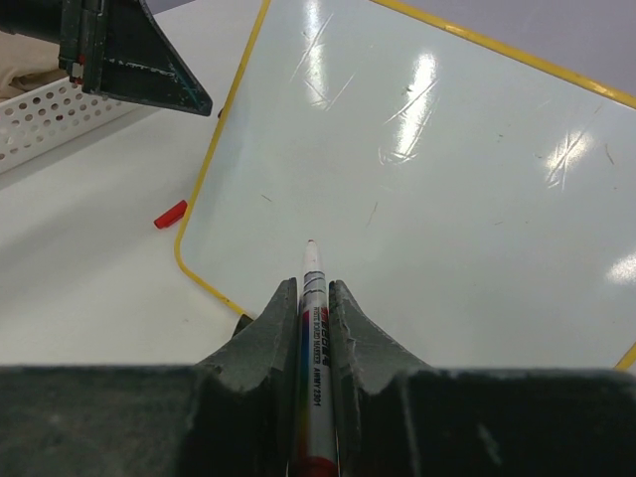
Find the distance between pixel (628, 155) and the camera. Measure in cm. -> 25.5 cm
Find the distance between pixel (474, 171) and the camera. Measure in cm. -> 29.3 cm
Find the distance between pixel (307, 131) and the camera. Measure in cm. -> 34.0 cm
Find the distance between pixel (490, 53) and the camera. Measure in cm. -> 27.8 cm
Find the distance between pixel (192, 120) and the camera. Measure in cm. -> 58.3 cm
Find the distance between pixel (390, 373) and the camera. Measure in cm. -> 7.2 cm
